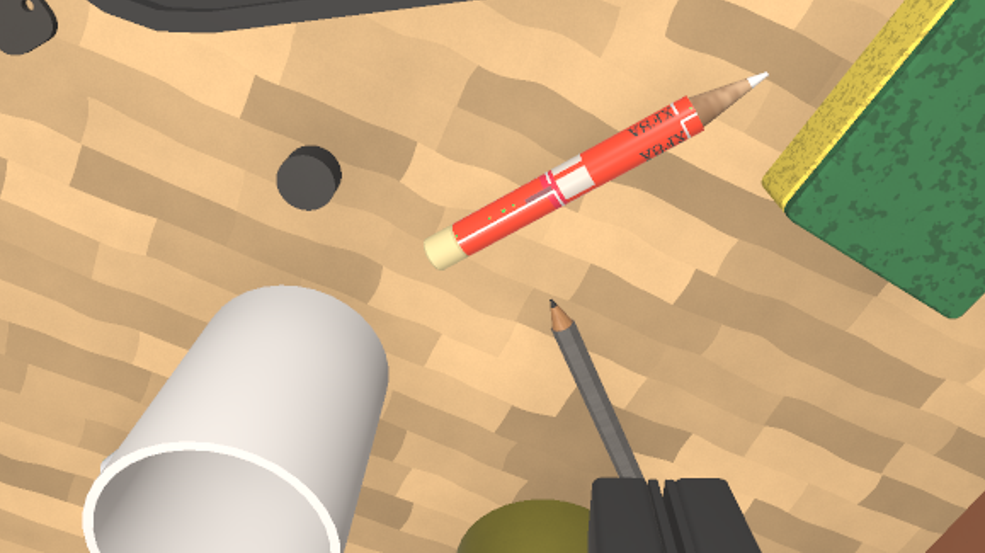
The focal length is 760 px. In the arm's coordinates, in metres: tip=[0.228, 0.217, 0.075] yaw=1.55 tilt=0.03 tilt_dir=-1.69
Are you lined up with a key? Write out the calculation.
Key: pixel (7, 17)
Where the gripper would land: (575, 145)
Gap right in the picture ~ -0.189 m
Gap up in the picture ~ 0.041 m
Picture right, in the arm's axes = (cos(yaw), sin(yaw)) = (cos(1.55), sin(1.55)) = (0.021, 1.000)
Picture up, in the arm's axes = (-sin(yaw), cos(yaw)) = (-1.000, 0.021)
Move = gap right * picture right + gap up * picture up = -0.189 * (0.021, 1.000) + 0.041 * (-1.000, 0.021) = (-0.045, -0.188) m
Goal = tip + move = (0.228, 0.217) + (-0.045, -0.188) = (0.183, 0.029) m
Distance to move = sqrt((-0.045)**2 + (-0.188)**2) = 0.193 m
Lined up (within 0.02 m)? 0.193 >= 0.02, so no
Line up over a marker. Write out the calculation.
Marker: pixel (584, 174)
Where the gripper would land: (575, 145)
Gap right in the picture ~ 0.003 m
Gap up in the picture ~ -0.006 m
Picture right, in the arm's axes = (cos(yaw), sin(yaw)) = (cos(1.55), sin(1.55)) = (0.021, 1.000)
Picture up, in the arm's axes = (-sin(yaw), cos(yaw)) = (-1.000, 0.021)
Move = gap right * picture right + gap up * picture up = 0.003 * (0.021, 1.000) + (-0.006) * (-1.000, 0.021) = (0.006, 0.003) m
Goal = tip + move = (0.228, 0.217) + (0.006, 0.003) = (0.234, 0.220) m
Distance to move = sqrt(0.006**2 + 0.003**2) = 0.007 m
Already lined up (within 0.02 m)? 0.007 < 0.02, so yes
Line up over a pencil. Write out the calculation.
Pencil: pixel (592, 393)
Where the gripper would land: (575, 145)
Gap right in the picture ~ 0.012 m
Gap up in the picture ~ -0.098 m
Picture right, in the arm's axes = (cos(yaw), sin(yaw)) = (cos(1.55), sin(1.55)) = (0.021, 1.000)
Picture up, in the arm's axes = (-sin(yaw), cos(yaw)) = (-1.000, 0.021)
Move = gap right * picture right + gap up * picture up = 0.012 * (0.021, 1.000) + (-0.098) * (-1.000, 0.021) = (0.098, 0.010) m
Goal = tip + move = (0.228, 0.217) + (0.098, 0.010) = (0.326, 0.227) m
Distance to move = sqrt(0.098**2 + 0.010**2) = 0.099 m
Already lined up (within 0.02 m)? 0.099 >= 0.02, so no
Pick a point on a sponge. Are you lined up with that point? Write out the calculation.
Sponge: pixel (933, 133)
Where the gripper would land: (575, 145)
Gap right in the picture ~ 0.105 m
Gap up in the picture ~ 0.016 m
Picture right, in the arm's axes = (cos(yaw), sin(yaw)) = (cos(1.55), sin(1.55)) = (0.021, 1.000)
Picture up, in the arm's axes = (-sin(yaw), cos(yaw)) = (-1.000, 0.021)
Move = gap right * picture right + gap up * picture up = 0.105 * (0.021, 1.000) + 0.016 * (-1.000, 0.021) = (-0.014, 0.105) m
Goal = tip + move = (0.228, 0.217) + (-0.014, 0.105) = (0.214, 0.322) m
Distance to move = sqrt((-0.014)**2 + 0.105**2) = 0.106 m
Lined up (within 0.02 m)? 0.106 >= 0.02, so no
